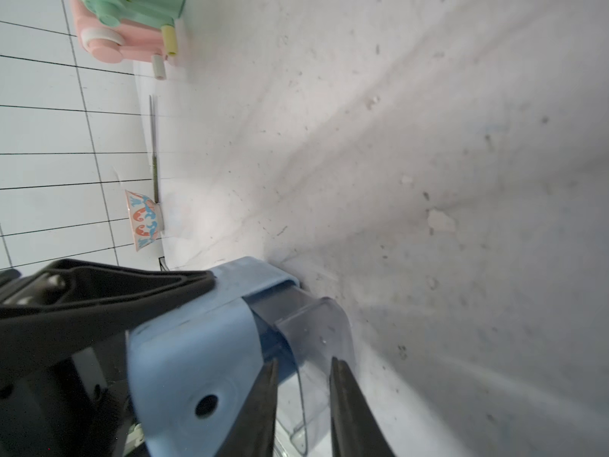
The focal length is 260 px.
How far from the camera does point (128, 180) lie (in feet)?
1.970

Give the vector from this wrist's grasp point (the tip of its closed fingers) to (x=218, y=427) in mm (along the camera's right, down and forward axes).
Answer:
(-35, 24, 8)

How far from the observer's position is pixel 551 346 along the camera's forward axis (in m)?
0.060

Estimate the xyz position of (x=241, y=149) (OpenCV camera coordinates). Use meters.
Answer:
(-0.042, -0.050, 0.173)

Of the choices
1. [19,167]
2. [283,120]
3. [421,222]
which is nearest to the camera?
[421,222]

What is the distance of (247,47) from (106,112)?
0.605m

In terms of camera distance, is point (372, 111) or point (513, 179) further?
point (372, 111)

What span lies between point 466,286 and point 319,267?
0.220 ft

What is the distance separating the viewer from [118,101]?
1.885ft

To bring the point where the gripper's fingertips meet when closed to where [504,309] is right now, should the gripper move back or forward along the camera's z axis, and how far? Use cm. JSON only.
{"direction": "back", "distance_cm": 2.9}

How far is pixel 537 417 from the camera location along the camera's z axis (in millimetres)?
65

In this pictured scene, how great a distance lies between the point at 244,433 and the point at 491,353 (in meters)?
0.069

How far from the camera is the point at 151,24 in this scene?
8.66 inches

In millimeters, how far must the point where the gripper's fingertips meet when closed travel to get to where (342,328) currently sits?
27

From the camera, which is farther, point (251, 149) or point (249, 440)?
point (251, 149)

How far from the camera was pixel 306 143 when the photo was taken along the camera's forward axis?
0.386ft

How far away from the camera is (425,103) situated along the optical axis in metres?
0.073

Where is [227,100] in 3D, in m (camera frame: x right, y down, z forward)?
(-0.053, -0.083, 0.178)

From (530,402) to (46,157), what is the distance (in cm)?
76.5

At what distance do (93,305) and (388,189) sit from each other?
0.398ft

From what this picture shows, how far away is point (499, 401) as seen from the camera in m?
0.071

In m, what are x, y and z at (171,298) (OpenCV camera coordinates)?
(-0.060, 0.029, 0.115)

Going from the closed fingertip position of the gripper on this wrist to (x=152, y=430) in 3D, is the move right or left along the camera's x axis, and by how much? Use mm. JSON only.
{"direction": "left", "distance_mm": 55}

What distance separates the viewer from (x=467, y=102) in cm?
6.5

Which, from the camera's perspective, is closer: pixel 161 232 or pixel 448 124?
pixel 448 124

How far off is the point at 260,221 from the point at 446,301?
0.391 ft

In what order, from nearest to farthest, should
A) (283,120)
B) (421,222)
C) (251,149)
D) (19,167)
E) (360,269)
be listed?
(421,222), (360,269), (283,120), (251,149), (19,167)
